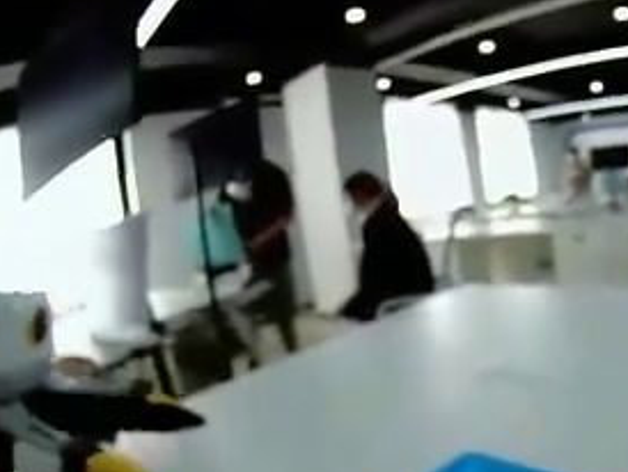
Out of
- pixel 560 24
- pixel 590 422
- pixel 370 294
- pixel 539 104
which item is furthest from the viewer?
pixel 539 104

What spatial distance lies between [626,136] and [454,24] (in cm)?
242.2

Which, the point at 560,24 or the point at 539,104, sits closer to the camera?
the point at 560,24

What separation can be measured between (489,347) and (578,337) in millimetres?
160

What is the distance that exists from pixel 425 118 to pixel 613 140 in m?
2.143

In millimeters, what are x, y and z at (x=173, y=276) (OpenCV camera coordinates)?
(-1308, 313, 4332)

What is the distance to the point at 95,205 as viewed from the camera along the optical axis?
12.936 feet

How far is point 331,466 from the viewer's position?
1.642ft

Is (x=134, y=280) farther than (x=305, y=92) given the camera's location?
No

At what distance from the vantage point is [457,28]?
12.966 ft

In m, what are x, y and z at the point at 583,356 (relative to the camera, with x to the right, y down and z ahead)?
(0.404, 0.179, 0.637)

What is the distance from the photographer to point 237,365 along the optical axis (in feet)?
8.531

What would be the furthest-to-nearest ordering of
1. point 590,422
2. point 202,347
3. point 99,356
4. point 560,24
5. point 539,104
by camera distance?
point 539,104, point 560,24, point 202,347, point 99,356, point 590,422

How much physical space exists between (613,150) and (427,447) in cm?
535.9

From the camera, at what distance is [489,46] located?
4.627 metres

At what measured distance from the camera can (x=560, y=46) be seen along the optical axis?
4.451m

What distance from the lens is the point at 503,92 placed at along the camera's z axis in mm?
5127

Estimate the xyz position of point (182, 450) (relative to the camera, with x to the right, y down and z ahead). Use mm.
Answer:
(-206, 286, 633)

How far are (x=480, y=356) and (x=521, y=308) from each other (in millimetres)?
323

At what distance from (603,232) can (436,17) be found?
237.1 centimetres

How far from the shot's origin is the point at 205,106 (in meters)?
4.557

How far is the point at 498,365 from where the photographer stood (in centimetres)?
69.0

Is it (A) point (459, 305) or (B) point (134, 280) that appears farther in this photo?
(A) point (459, 305)
